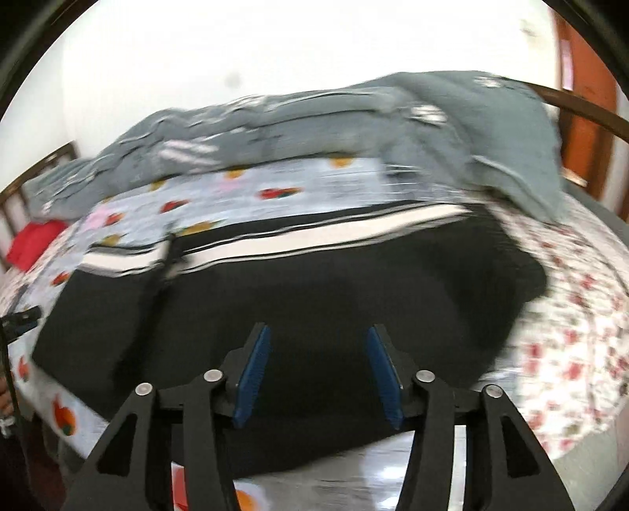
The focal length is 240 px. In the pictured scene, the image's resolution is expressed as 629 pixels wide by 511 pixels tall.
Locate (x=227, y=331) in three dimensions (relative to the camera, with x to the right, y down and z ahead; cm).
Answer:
(-7.9, 5.5, 19.5)

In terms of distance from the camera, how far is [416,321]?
185 millimetres

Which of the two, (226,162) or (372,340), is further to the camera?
(226,162)

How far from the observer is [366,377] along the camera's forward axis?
16.0 cm

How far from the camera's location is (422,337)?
173mm

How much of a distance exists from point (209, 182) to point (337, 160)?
29.5cm

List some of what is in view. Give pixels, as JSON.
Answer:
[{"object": "floral sheet", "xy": [570, 322]}]

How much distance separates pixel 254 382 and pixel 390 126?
0.512 metres

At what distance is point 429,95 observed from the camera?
0.435 metres

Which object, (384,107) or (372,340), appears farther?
(384,107)

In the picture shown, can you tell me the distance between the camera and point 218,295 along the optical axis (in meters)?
0.221

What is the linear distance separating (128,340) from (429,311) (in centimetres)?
28.8

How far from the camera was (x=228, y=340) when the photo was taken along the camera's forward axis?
0.188 metres

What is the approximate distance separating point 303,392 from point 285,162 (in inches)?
19.16

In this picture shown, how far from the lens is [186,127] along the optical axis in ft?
1.566

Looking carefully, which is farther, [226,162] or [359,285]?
[226,162]

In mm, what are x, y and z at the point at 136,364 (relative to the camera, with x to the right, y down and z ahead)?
(-175, 92, 169)

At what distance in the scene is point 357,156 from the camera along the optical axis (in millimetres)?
483
